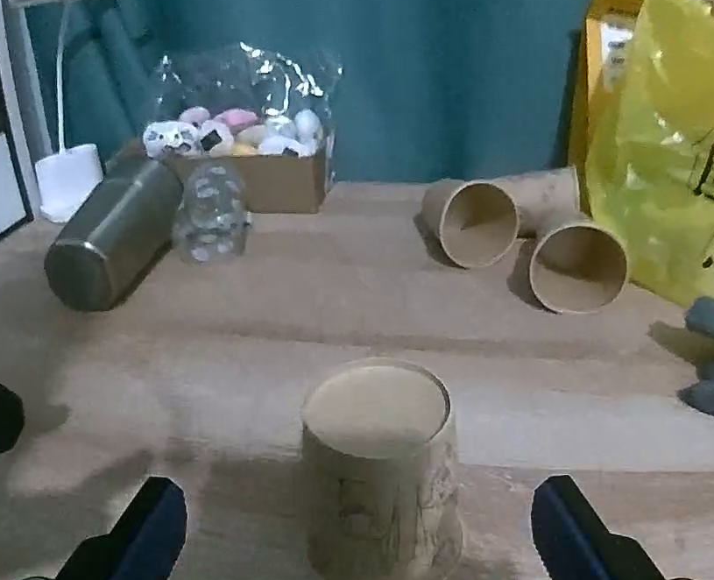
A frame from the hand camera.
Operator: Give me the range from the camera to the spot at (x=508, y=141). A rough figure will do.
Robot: 598 mm.
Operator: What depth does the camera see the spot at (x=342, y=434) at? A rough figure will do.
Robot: 173 mm.
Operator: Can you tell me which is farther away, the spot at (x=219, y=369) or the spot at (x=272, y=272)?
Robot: The spot at (x=272, y=272).
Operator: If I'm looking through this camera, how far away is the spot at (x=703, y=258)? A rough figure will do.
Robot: 371 mm.
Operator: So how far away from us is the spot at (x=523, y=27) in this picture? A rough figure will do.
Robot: 518 mm.
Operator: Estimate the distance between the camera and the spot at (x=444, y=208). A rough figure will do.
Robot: 419 mm.
